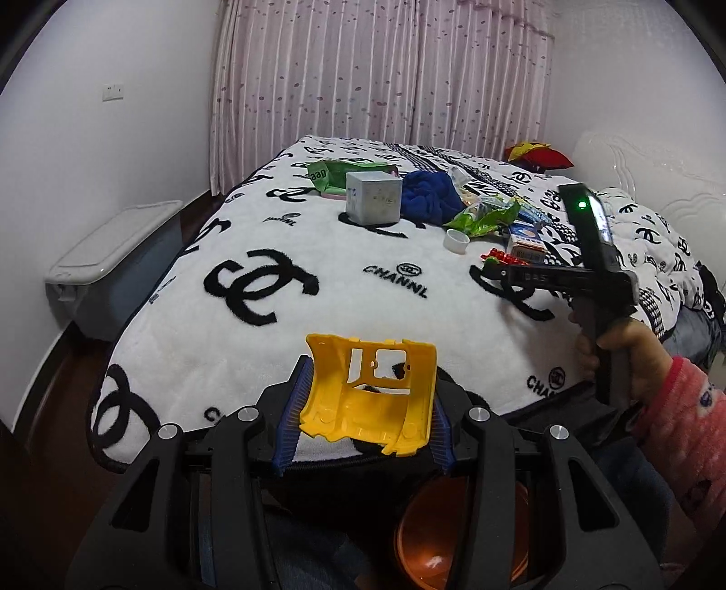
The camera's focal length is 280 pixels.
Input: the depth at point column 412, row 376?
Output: 0.092 m
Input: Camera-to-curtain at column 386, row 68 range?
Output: 1.731 m
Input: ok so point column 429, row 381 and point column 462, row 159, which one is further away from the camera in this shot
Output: point column 462, row 159
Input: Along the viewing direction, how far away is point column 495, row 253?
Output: 0.307 m
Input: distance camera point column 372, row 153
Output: 1.026 m
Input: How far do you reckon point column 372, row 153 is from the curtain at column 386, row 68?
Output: 1.477 m
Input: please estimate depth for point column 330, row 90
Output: 1.831 m
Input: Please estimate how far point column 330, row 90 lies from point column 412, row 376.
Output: 2.456 m
